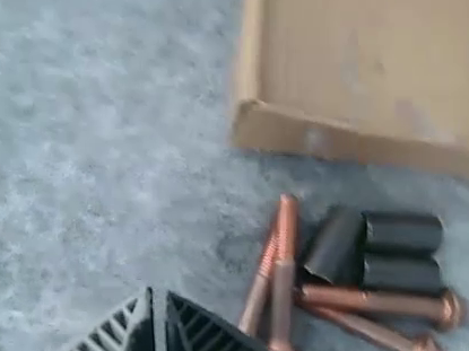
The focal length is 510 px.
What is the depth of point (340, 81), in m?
0.23
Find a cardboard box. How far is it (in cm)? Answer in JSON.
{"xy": [363, 66], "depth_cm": 23.3}
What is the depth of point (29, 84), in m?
0.22
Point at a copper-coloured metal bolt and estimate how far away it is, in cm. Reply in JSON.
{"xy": [445, 310], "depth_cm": 20.5}
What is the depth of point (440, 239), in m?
0.21
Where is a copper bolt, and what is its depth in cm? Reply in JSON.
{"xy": [287, 216], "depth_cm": 20.3}
